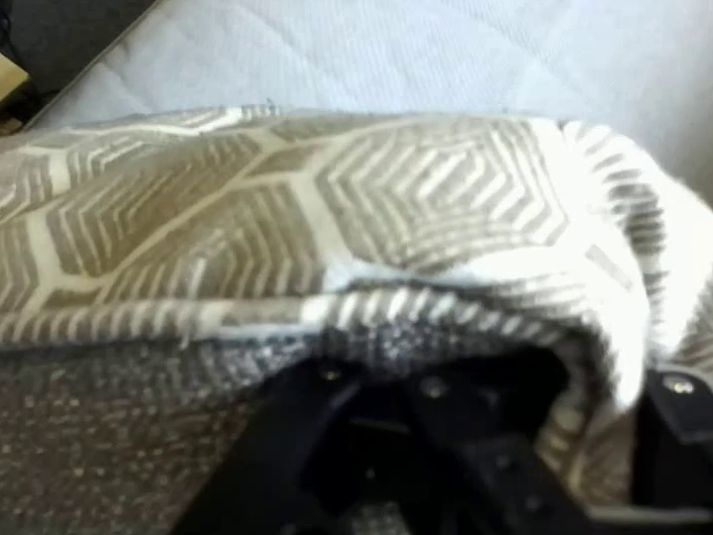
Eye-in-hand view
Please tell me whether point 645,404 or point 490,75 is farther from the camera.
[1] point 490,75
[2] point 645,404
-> 1
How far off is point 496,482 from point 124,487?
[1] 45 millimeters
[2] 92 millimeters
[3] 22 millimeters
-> 2
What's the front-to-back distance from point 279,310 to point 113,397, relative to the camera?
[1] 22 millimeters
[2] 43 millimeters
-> 1
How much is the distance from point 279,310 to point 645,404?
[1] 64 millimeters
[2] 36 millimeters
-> 1
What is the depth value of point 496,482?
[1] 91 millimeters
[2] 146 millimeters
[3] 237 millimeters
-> 1
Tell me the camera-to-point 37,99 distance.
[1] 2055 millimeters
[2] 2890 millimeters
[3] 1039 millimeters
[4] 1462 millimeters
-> 3
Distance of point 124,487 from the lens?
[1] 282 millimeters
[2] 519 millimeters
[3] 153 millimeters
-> 3
